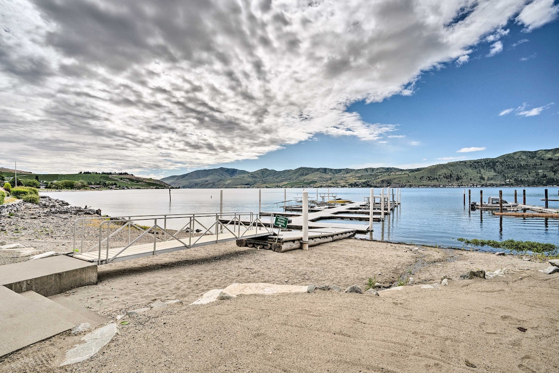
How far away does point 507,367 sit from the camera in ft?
9.61

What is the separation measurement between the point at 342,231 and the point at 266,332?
46.4 feet

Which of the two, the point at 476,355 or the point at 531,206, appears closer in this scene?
the point at 476,355

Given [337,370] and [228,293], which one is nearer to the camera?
[337,370]

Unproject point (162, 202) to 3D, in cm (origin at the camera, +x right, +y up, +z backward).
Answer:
(-2995, -399, -6781)

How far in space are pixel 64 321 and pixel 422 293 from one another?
640cm

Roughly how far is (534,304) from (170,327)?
6216 mm

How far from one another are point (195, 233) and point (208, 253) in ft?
24.8

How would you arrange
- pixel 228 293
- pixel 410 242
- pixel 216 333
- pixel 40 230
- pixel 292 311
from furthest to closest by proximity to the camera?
pixel 410 242
pixel 40 230
pixel 228 293
pixel 292 311
pixel 216 333

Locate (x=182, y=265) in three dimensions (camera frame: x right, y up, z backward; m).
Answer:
(-3.47, -2.85, -9.52)

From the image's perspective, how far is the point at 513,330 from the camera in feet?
12.4

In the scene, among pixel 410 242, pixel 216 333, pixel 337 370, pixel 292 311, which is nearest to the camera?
pixel 337 370

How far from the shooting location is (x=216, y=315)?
433 cm

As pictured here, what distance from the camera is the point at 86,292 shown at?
611 cm

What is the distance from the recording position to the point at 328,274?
29.1ft

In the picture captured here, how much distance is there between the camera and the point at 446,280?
6.80 m

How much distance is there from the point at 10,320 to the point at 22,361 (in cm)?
102

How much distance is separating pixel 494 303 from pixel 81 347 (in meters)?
6.52

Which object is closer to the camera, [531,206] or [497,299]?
[497,299]

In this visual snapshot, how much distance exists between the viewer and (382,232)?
2219 cm

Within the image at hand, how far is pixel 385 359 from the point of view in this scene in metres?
3.04

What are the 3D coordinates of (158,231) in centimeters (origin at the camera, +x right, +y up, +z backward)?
(-888, -327, -1948)

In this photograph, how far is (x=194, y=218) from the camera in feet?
32.6
